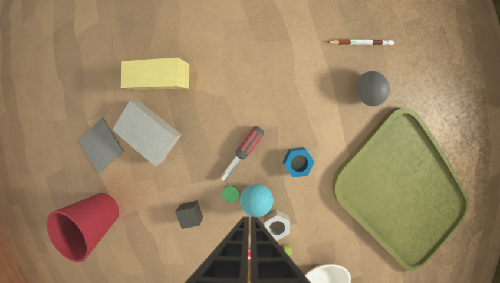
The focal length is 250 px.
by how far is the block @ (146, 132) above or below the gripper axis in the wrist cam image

1.1 inches up

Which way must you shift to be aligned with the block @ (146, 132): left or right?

left

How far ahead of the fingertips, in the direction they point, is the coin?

7.0 inches

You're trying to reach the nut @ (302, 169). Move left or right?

right

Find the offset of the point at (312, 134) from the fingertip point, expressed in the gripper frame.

3.0 inches right / 0.8 inches up / 7.1 inches forward

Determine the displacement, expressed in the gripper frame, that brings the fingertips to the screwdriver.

0.3 inches left / 0.2 inches up / 6.5 inches forward

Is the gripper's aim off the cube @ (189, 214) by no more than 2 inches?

no

